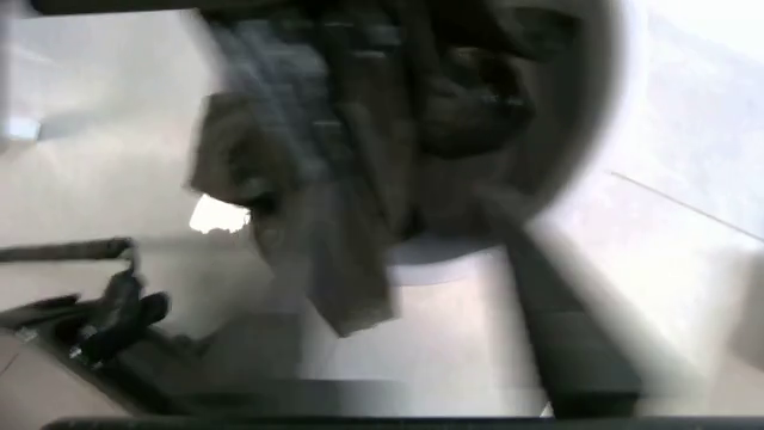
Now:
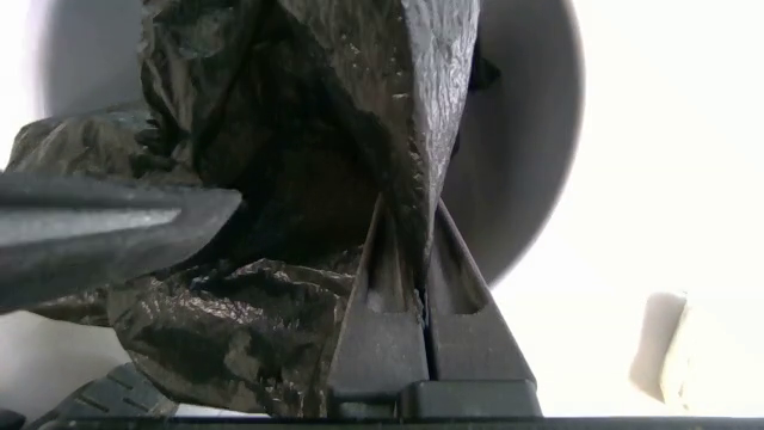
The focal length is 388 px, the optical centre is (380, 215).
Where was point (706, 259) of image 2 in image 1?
out of view
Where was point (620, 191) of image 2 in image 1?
[716, 165]
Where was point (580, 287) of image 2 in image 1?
[668, 262]
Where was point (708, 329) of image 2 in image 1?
out of view
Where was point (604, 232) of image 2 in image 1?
[697, 207]
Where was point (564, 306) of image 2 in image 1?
[648, 280]
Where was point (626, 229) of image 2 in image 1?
[723, 204]
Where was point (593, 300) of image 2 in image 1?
[683, 275]
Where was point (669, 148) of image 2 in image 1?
out of view
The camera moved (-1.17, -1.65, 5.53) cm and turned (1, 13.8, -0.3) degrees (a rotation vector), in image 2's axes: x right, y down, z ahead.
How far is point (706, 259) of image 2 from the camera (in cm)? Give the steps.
In image 1: out of view, so can't triangulate
Estimated depth ≈ 38.9 cm
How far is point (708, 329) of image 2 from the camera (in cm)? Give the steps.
In image 1: out of view, so can't triangulate
Estimated depth ≈ 34.2 cm
